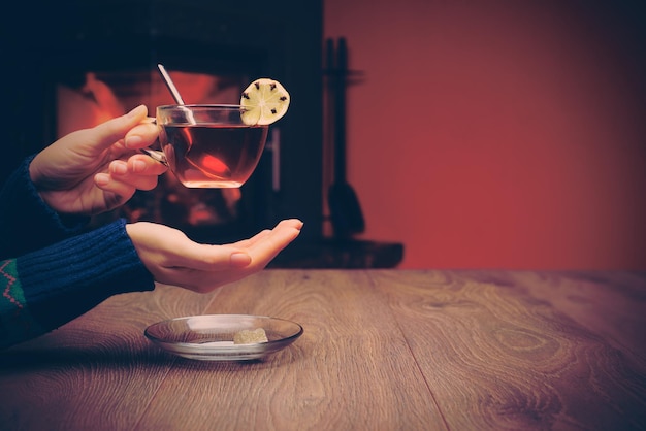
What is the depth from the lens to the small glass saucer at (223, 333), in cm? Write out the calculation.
Opposite edges: (144, 332), (303, 332)
Actual size parallel to the image plane ≈ 17.1 cm
Size in the image = 303 − 144 = 159 px
Focal length ≈ 700 px
Depth = focal length × actual size / size in the image = 700 × 17.1 / 159 = 75.3 cm
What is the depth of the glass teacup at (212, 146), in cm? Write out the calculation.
Opposite edges: (158, 139), (266, 139)
Actual size parallel to the image plane ≈ 12.0 cm
Size in the image = 266 − 158 = 108 px
Depth = focal length × actual size / size in the image = 700 × 12.0 / 108 = 77.8 cm
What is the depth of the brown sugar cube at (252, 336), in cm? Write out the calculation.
Opposite edges: (232, 339), (267, 336)
Actual size parallel to the image plane ≈ 3.5 cm
Size in the image = √((267 − 232)² + (339 − 336)²) = 35 px
Depth = focal length × actual size / size in the image = 700 × 3.5 / 35 = 70.0 cm
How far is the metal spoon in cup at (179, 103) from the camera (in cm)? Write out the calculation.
Opposite edges: (168, 71), (153, 158)
Actual size parallel to the image plane ≈ 10.6 cm
Size in the image = √((168 − 153)² + (158 − 71)²) = 88 px
Depth = focal length × actual size / size in the image = 700 × 10.6 / 88 = 84.3 cm
